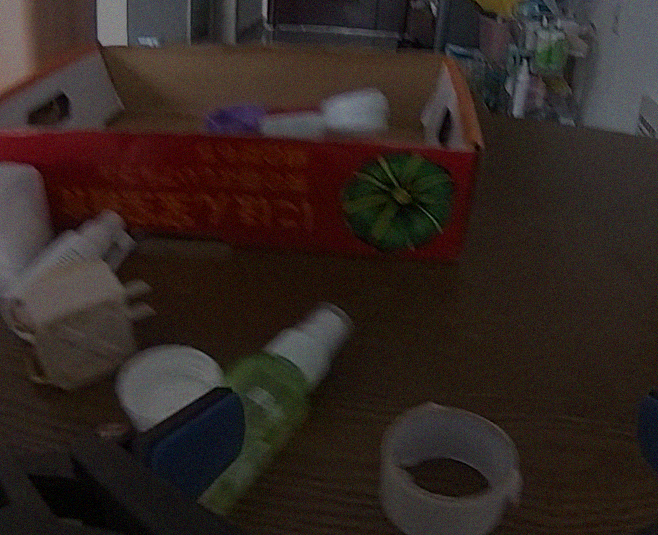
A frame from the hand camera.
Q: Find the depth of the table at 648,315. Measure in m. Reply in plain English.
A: Close to 0.296 m.
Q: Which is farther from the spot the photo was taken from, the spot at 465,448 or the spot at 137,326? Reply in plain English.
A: The spot at 137,326.
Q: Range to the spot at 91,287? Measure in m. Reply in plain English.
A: About 0.243 m from the camera.
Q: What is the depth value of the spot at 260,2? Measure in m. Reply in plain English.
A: Somewhere near 4.423 m.
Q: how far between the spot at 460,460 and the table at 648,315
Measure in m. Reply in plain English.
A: Around 0.155 m, point to point.
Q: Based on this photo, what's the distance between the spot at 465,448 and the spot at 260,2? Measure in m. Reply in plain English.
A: Roughly 4.747 m in a straight line.
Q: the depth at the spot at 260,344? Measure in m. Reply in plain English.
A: Its depth is about 0.277 m.
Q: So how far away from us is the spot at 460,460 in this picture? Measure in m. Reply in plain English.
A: Roughly 0.214 m.
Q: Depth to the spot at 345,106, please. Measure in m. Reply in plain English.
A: Roughly 0.235 m from the viewpoint.
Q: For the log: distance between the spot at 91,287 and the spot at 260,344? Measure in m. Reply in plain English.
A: It's about 0.081 m.
